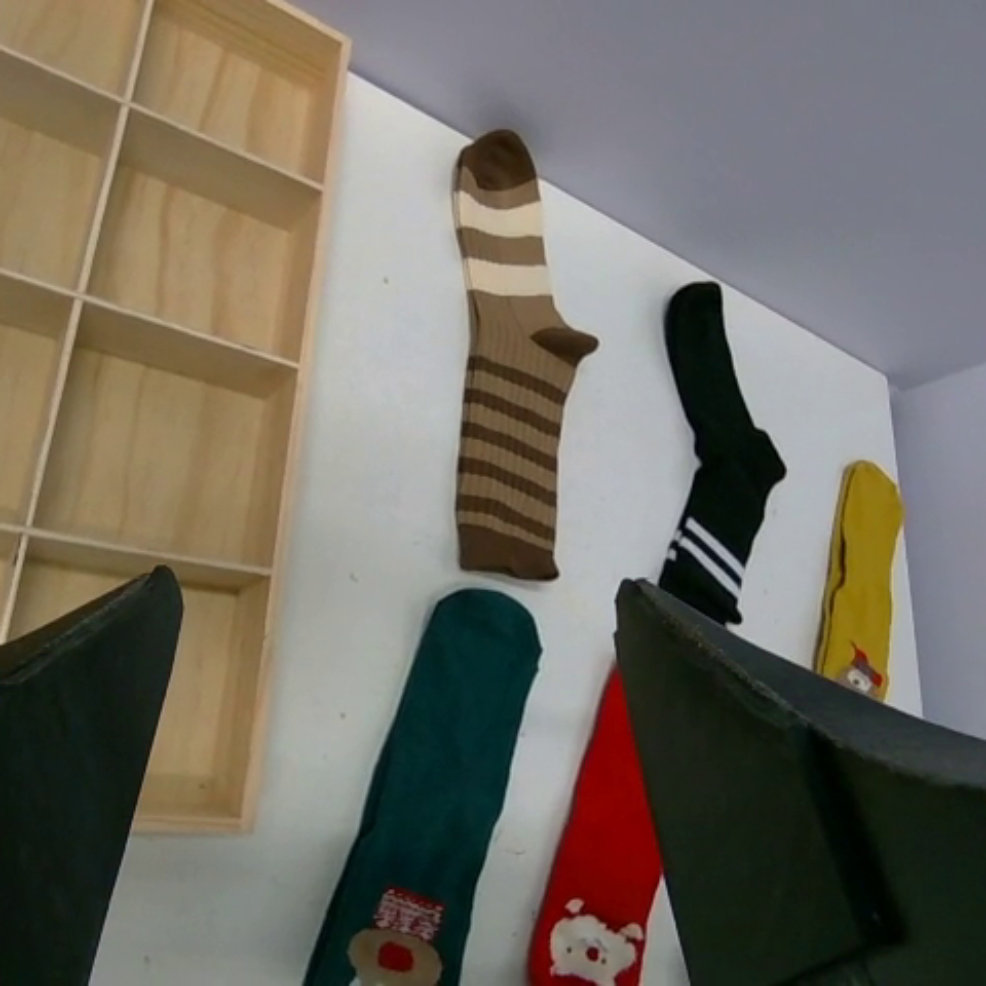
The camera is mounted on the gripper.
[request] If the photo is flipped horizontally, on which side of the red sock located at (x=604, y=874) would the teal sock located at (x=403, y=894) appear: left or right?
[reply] Right
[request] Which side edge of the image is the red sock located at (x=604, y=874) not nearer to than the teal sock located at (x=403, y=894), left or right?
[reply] Left
